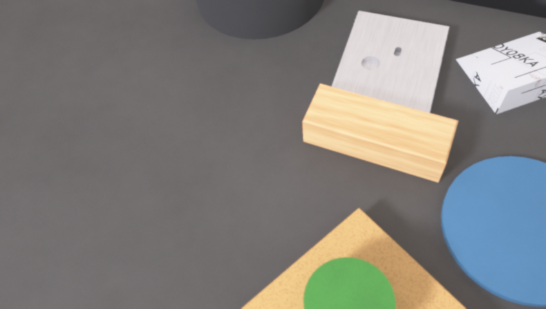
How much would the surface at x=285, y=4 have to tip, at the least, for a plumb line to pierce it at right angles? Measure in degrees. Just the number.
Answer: 90
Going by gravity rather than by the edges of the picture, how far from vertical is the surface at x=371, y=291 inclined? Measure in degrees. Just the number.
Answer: 90
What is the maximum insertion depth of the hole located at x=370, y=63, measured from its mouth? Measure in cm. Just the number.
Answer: 0.3
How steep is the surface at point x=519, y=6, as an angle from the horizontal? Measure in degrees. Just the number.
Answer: 90
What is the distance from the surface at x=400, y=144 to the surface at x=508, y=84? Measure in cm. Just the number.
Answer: 7.9
